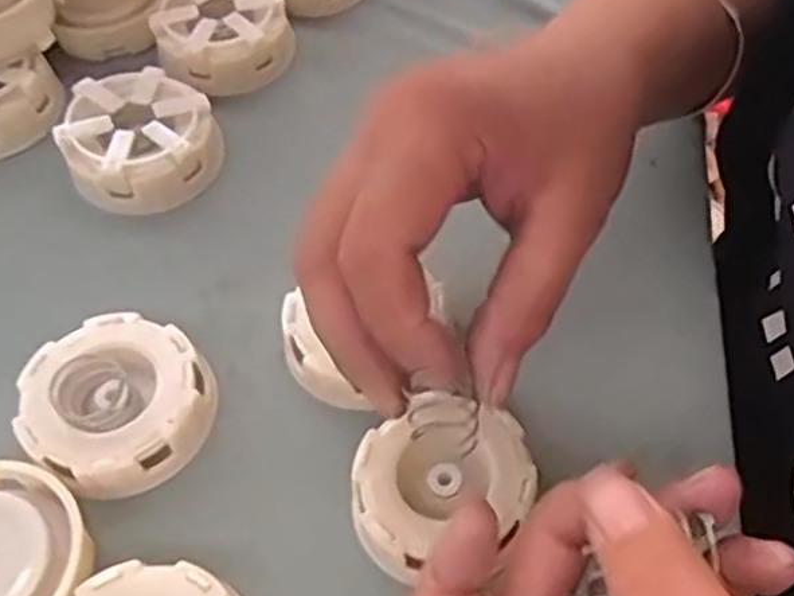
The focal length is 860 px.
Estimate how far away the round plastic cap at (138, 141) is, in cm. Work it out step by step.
Edge pixels: (55, 141), (224, 141)
Physical size ≈ 7.3 cm
Size in pixels = 224 - 55 = 169 px
Distance from the camera = focal length * physical size / size in pixels = 860 * 7.3 / 169 = 37.1 cm
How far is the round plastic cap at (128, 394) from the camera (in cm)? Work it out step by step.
Edge pixels: (17, 403), (218, 403)
Physical size ≈ 7.1 cm
Size in pixels = 218 - 17 = 201 px
Distance from the camera = focal length * physical size / size in pixels = 860 * 7.1 / 201 = 30.4 cm
